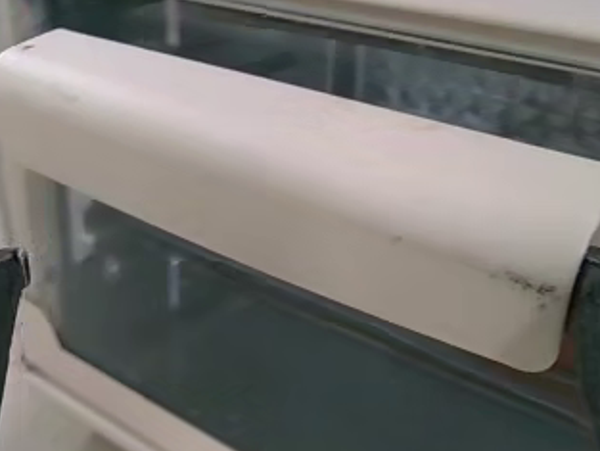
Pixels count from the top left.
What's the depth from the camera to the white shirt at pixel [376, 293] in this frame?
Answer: I don't see the white shirt anywhere in the frame.
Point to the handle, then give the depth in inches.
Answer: [286, 192], 4.7 in
